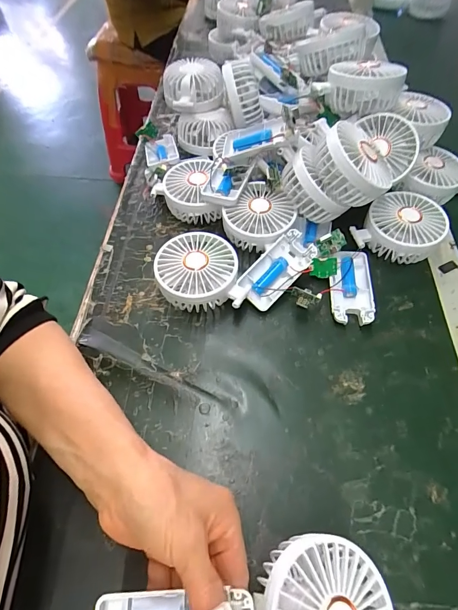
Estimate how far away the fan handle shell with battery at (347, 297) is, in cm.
39.2
